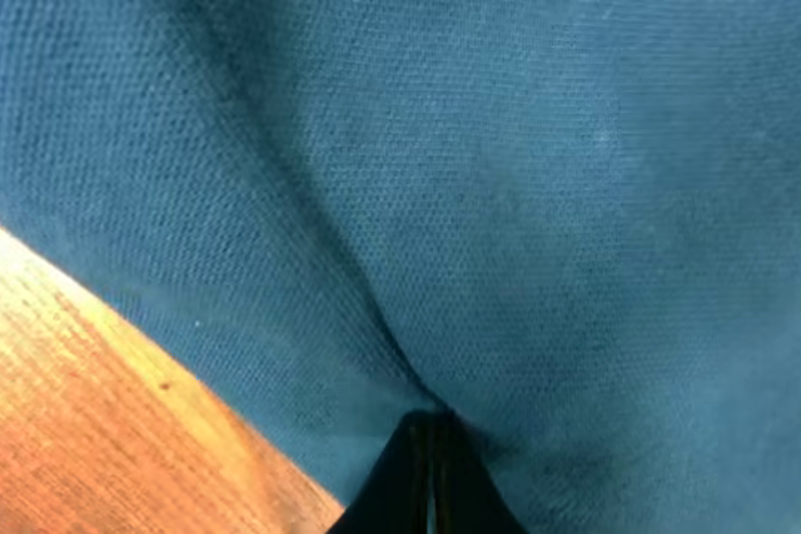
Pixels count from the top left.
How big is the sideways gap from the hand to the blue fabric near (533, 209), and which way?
2.0 centimetres right
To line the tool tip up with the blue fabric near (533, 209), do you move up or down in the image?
up
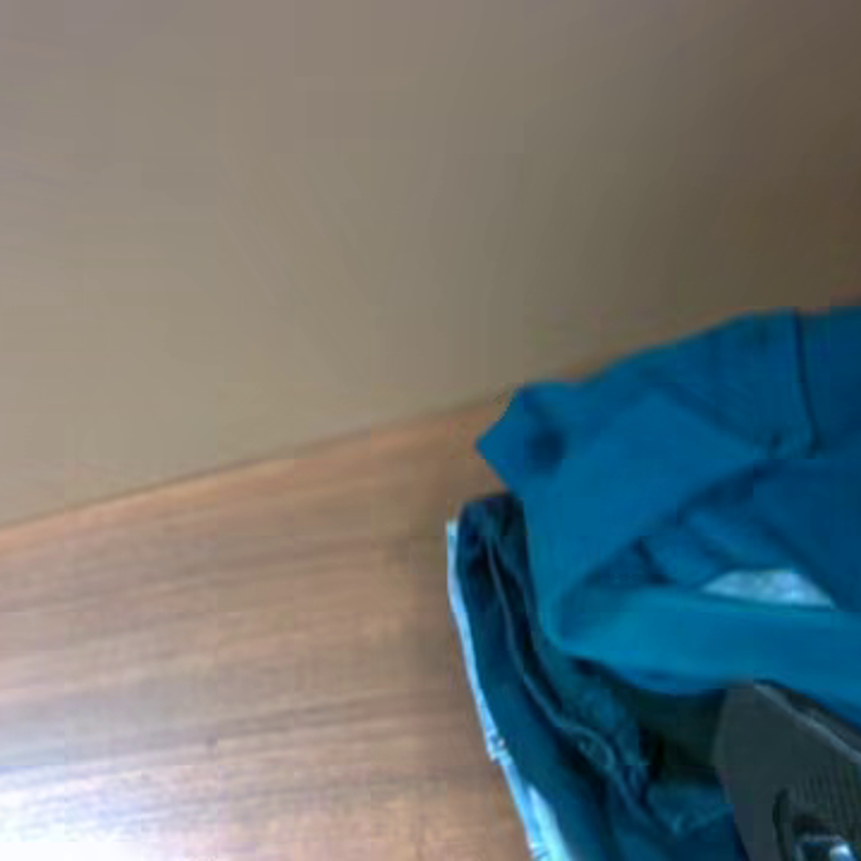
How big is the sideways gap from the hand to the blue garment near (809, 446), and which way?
18.6 centimetres right
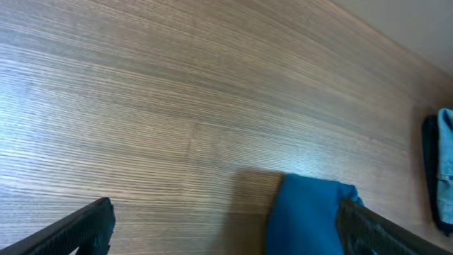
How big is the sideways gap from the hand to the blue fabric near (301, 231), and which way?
9.4 centimetres right
